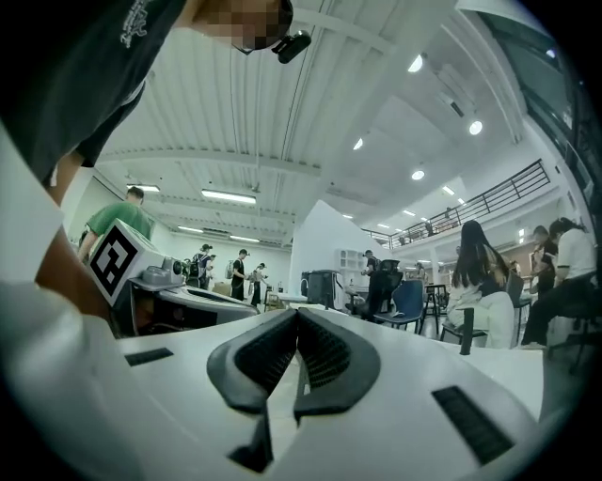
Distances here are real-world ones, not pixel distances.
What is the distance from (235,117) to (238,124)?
0.330 feet

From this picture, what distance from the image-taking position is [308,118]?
144.1 centimetres

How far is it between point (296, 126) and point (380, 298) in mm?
2385

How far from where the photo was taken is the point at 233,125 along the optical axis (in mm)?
1491

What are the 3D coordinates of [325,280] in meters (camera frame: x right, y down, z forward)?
(0.516, 0.877, 2.728)

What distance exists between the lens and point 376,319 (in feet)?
4.453

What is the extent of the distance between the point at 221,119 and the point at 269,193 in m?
1.612

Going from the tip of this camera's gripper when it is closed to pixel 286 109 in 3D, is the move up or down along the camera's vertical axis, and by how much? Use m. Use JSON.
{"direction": "up", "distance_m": 1.549}

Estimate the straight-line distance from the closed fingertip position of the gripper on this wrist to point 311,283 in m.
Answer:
2.968

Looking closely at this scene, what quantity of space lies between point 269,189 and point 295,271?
1935mm

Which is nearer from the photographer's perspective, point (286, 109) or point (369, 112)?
point (369, 112)

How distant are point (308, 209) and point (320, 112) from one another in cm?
182.5

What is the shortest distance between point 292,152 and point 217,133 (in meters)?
1.118

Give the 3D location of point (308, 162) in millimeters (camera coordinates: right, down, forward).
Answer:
(129, -1172, 2114)

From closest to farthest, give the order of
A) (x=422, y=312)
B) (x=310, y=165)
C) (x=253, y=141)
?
(x=422, y=312), (x=253, y=141), (x=310, y=165)

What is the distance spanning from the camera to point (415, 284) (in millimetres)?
1316

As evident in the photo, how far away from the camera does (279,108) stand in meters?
1.324

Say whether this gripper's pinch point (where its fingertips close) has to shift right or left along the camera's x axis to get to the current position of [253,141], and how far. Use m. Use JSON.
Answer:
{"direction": "left", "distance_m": 0.654}

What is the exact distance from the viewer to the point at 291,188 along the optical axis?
267.0 cm

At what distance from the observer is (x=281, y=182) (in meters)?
2.527

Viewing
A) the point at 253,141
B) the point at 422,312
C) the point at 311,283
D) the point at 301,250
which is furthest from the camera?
the point at 301,250

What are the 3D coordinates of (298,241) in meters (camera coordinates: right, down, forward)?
(-0.033, 0.138, 3.556)

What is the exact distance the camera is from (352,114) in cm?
116.6

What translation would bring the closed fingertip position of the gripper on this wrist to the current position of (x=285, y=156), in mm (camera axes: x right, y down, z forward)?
(-214, -1284, 1900)

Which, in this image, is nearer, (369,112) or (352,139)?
(369,112)

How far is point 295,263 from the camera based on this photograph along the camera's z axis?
3356 mm
